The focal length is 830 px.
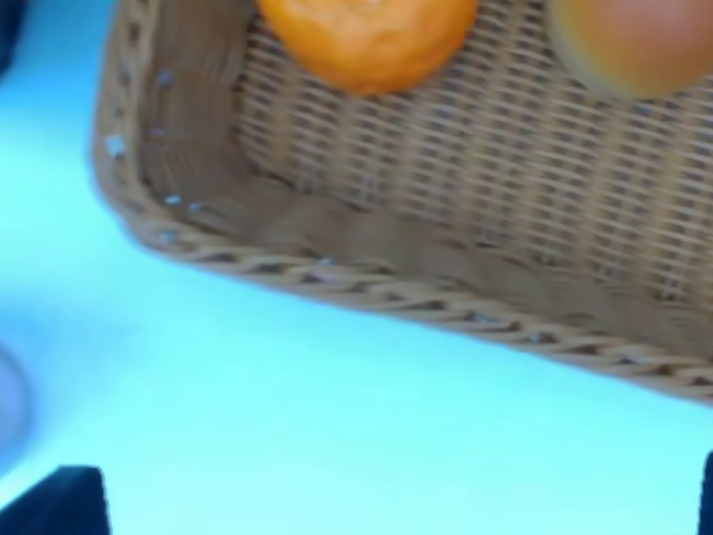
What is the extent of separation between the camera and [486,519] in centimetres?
33.4

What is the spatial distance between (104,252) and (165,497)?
98 mm

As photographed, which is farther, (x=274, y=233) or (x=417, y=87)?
(x=417, y=87)

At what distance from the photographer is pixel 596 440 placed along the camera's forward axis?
33.6 centimetres

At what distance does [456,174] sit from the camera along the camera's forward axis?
321 millimetres

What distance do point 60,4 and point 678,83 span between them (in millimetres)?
227

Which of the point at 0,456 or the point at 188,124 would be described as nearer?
the point at 188,124

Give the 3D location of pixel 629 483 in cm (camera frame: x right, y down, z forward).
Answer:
(11.2, 8.9, 33.7)

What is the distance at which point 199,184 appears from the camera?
0.284m

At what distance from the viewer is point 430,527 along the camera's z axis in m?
0.333

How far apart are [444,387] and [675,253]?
0.341 ft

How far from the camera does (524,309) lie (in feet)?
0.884

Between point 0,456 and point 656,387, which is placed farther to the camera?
point 0,456

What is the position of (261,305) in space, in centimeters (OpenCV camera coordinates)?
(-3.7, 1.5, 32.8)

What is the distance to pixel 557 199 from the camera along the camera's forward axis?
31.7 centimetres

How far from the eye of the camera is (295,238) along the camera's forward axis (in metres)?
0.275

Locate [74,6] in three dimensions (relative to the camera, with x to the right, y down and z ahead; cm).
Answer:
(-10.6, -9.8, 32.2)

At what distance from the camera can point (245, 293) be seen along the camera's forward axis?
32.7 cm

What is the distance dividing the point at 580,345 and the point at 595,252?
0.217ft

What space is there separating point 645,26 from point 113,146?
170 millimetres

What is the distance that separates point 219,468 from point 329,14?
17.8 centimetres
